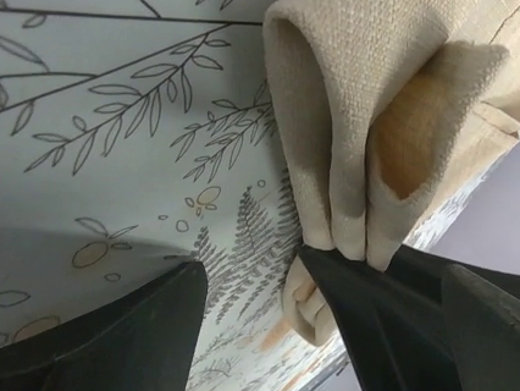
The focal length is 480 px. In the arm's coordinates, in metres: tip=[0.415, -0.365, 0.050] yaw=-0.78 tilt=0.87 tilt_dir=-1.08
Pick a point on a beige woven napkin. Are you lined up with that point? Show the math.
Beige woven napkin: pixel (411, 53)
Going straight down, the gripper lands at: (252, 215)
Gap right in the image ~ 0.039 m
Gap up in the image ~ 0.059 m
Image right, in the arm's axes = (cos(yaw), sin(yaw)) = (cos(-0.78), sin(-0.78)) = (0.711, -0.703)
Image up, in the arm's axes = (-sin(yaw), cos(yaw)) = (0.703, 0.711)
Move = gap right * image right + gap up * image up = 0.039 * (0.711, -0.703) + 0.059 * (0.703, 0.711) = (0.069, 0.015) m
Target = tip + move = (0.415, -0.365) + (0.069, 0.015) = (0.484, -0.350) m
Length of the move = sqrt(0.069**2 + 0.015**2) = 0.071 m
Lined up (within 0.02 m)? 0.071 >= 0.02, so no
